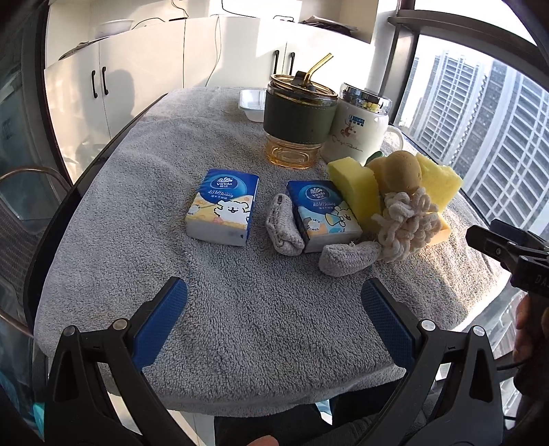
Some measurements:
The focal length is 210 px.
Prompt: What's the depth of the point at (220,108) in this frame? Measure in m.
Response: 0.426 m

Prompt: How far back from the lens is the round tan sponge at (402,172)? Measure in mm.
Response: 145 mm

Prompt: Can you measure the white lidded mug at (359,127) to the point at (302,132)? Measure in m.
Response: 0.080 m

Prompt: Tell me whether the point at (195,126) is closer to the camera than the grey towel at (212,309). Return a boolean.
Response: False

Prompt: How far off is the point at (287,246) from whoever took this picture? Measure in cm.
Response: 16.3 cm

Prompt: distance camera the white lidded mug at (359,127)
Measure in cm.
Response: 23.7 cm

